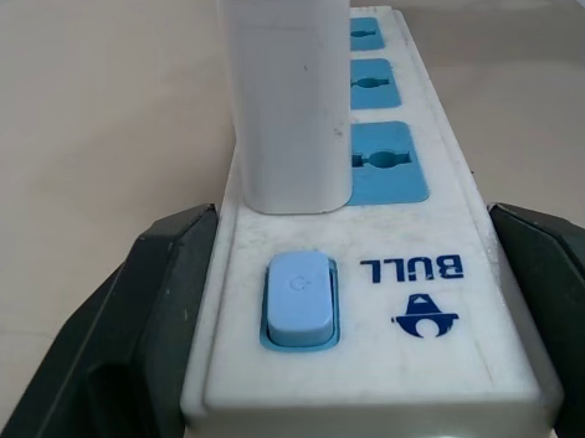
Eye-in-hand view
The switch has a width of 0.4 inches.
